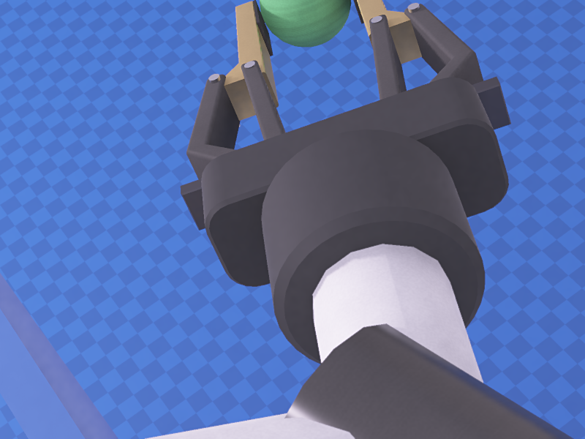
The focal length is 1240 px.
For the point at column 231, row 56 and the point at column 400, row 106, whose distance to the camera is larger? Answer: The point at column 231, row 56
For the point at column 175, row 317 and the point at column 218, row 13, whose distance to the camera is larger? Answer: The point at column 218, row 13
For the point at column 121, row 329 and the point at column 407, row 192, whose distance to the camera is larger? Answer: The point at column 121, row 329
